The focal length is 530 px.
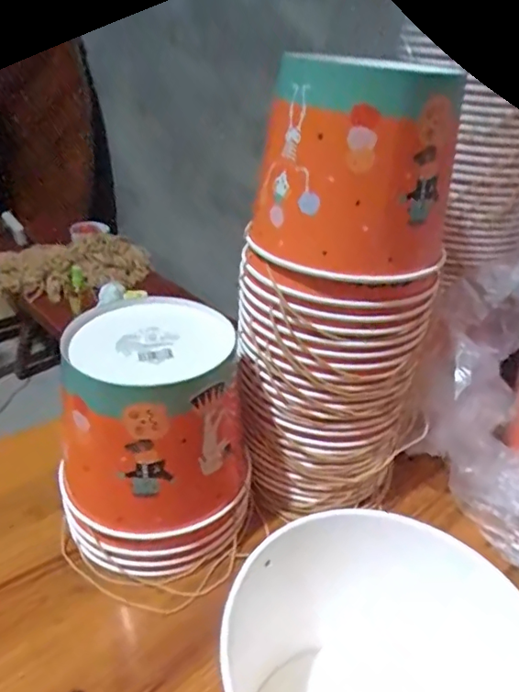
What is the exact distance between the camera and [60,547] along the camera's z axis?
44.7 centimetres

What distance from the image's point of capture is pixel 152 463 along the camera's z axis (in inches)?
15.27

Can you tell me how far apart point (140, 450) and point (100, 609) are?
0.138m

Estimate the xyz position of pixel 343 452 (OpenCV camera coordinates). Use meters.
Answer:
(0.074, 0.093, 0.470)

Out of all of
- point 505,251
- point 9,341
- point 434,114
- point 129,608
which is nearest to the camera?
point 434,114

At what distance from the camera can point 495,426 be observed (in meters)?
0.543

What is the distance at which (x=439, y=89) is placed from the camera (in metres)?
0.344

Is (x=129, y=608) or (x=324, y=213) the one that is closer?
(x=324, y=213)

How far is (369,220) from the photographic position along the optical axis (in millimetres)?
372

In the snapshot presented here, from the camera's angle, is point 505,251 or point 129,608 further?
point 505,251

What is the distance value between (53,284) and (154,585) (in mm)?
1010

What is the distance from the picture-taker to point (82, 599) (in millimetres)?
418

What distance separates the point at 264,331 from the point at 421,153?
0.579 ft

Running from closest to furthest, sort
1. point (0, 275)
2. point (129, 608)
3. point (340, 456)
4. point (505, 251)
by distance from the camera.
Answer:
point (129, 608) < point (340, 456) < point (505, 251) < point (0, 275)

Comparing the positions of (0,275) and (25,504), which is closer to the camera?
(25,504)

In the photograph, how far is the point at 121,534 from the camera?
1.375 ft

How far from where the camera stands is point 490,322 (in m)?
0.488

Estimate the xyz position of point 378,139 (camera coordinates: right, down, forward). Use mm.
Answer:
(78, -136, 352)

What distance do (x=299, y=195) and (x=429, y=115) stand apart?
0.323ft

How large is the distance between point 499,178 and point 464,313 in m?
0.131

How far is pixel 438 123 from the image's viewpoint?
0.355 metres

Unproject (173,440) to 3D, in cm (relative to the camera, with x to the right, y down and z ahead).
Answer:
(-6.1, 6.8, 38.2)

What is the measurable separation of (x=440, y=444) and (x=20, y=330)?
5.006 feet
